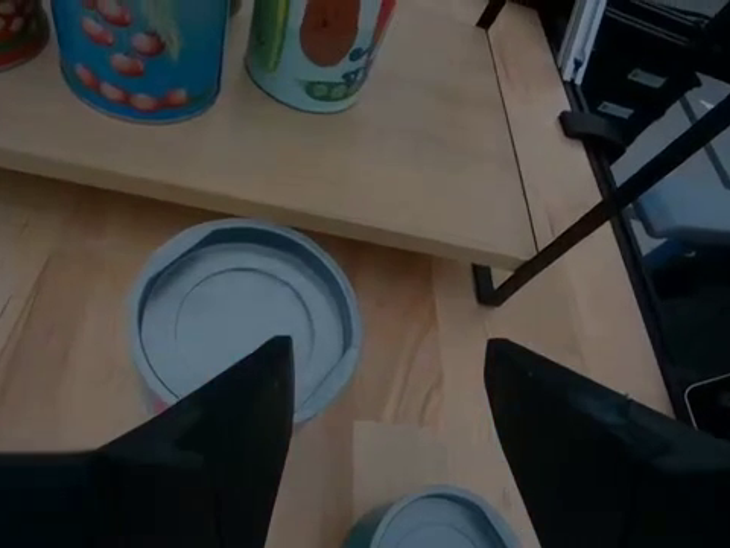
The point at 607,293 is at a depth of 32.0 cm.
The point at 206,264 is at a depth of 14.4 cm.
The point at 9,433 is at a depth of 17.2 cm.
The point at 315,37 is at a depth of 21.4 cm.
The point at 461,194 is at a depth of 25.3 cm.
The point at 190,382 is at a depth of 12.8 cm.
